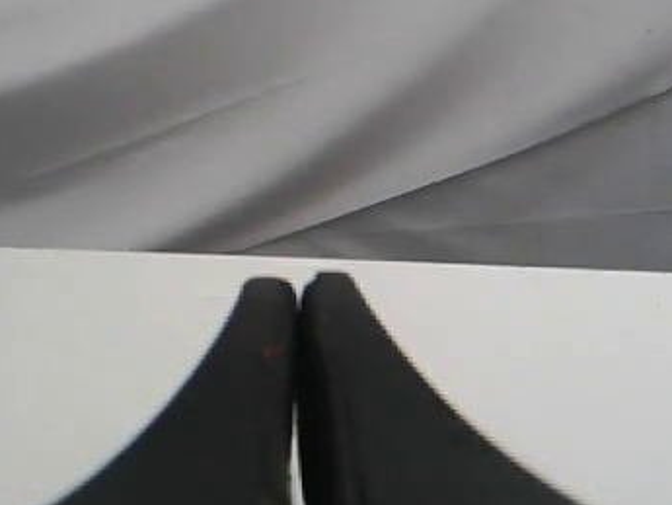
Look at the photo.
the spot at pixel (431, 116) depth: 120.5 centimetres
deeper object, the spot at pixel (324, 55) vs the spot at pixel (166, 336): The spot at pixel (324, 55)
the spot at pixel (415, 180) → the spot at pixel (67, 283) length: 61.6 centimetres
depth of the spot at pixel (513, 346): 63.2 centimetres
the spot at pixel (182, 77)/the spot at pixel (67, 283) farther from lens: The spot at pixel (182, 77)
straight-line distance the spot at pixel (166, 336) to the spot at pixel (431, 116): 63.6 centimetres
the spot at pixel (182, 77) ↔ the spot at pixel (513, 346) distance: 68.0 centimetres
